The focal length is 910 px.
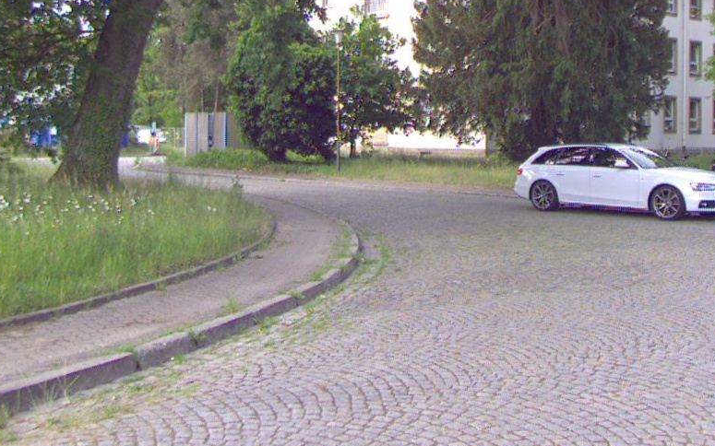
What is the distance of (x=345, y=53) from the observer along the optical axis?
3809 cm

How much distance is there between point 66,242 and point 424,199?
12.8m

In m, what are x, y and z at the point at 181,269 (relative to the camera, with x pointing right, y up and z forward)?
(-1.88, -0.47, 9.69)

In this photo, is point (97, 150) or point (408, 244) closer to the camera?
point (408, 244)

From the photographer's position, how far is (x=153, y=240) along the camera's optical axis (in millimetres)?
9879

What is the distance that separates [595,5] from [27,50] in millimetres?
20759

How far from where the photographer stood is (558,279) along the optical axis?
996cm

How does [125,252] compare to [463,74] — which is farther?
[463,74]

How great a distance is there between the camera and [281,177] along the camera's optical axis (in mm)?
29804

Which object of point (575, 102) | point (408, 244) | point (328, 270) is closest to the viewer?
point (328, 270)

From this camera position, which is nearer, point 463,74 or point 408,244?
point 408,244

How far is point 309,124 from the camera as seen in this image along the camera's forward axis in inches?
1486

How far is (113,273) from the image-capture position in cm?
881

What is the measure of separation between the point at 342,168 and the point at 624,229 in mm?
20168

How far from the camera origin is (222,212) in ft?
44.1

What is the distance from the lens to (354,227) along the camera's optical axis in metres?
15.2

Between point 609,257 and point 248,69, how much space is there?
19.4 feet

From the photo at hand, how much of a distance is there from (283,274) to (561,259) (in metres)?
3.67

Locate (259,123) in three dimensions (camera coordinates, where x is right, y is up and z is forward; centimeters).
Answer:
(-425, 412, 3866)

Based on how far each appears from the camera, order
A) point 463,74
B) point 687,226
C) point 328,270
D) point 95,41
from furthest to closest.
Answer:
1. point 463,74
2. point 95,41
3. point 687,226
4. point 328,270

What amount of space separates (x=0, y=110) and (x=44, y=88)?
4.18ft

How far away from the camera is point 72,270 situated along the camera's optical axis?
8705 mm

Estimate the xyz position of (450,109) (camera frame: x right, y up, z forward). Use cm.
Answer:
(357, 427, 3521)
